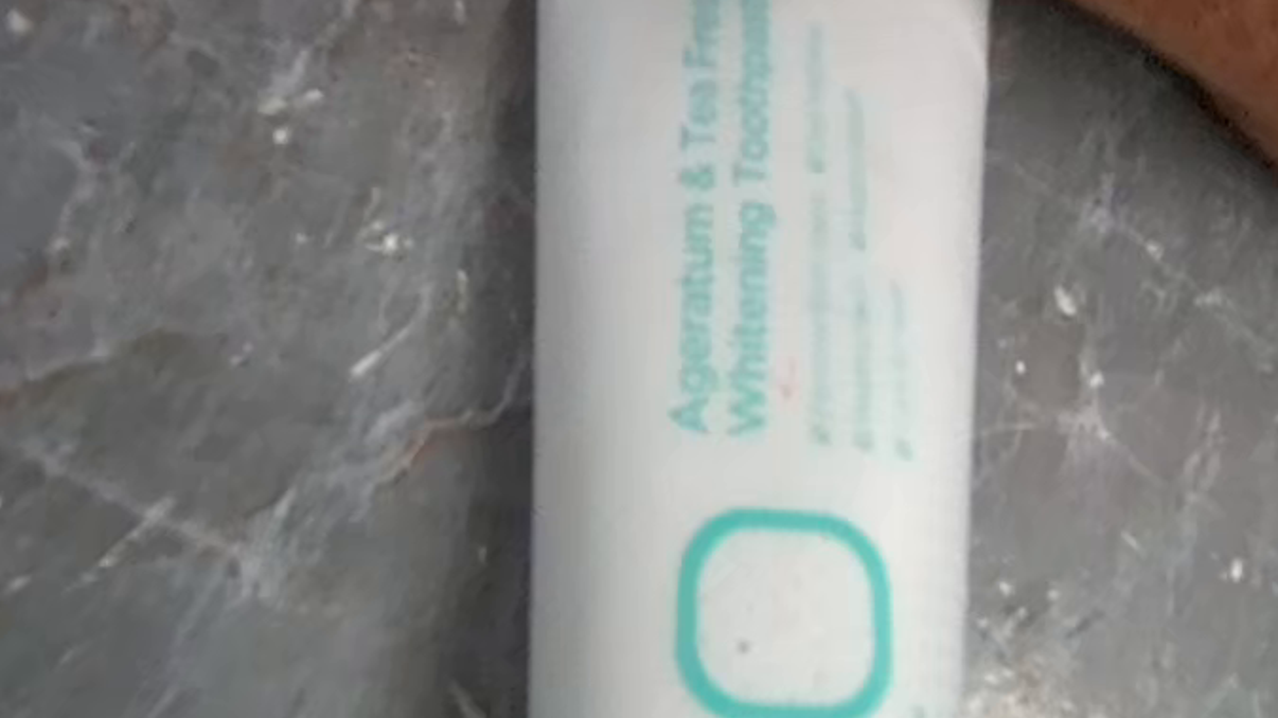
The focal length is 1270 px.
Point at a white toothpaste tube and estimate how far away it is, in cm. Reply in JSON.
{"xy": [756, 17], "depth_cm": 10.2}
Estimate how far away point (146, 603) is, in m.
0.098
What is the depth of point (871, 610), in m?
0.086
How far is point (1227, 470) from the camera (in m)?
0.133
